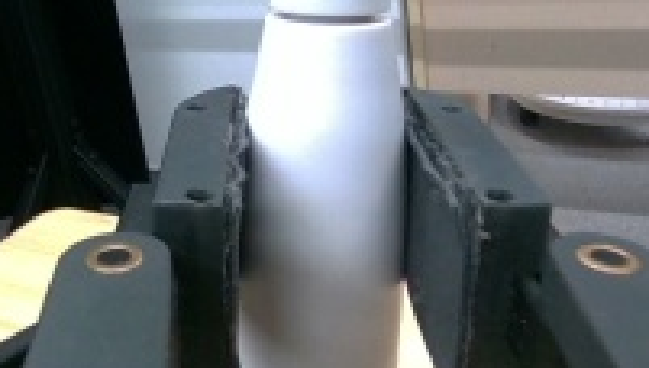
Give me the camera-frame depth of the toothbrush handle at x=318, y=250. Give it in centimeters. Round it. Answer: 9
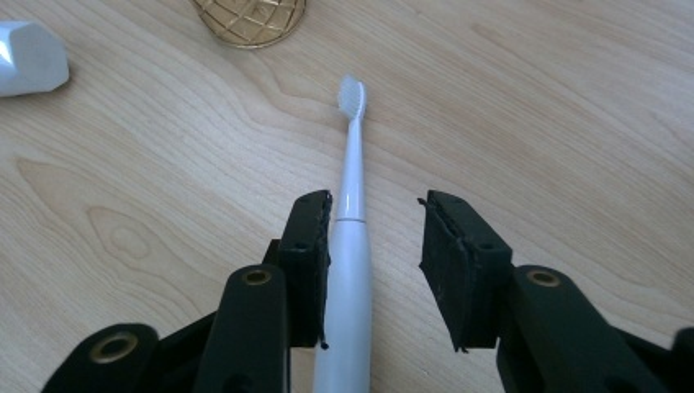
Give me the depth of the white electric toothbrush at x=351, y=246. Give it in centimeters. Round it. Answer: 17
